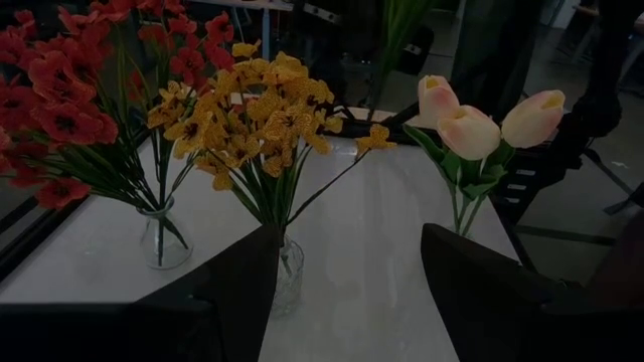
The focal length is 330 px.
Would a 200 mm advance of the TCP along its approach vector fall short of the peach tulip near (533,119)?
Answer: no
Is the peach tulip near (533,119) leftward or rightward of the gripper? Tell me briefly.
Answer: Hmm, right.
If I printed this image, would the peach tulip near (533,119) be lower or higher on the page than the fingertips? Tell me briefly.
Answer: The peach tulip near (533,119) is higher in the image.
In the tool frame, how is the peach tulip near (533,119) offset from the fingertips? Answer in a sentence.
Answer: It's 133 mm to the right, 21 mm up and 127 mm forward in the gripper's frame.
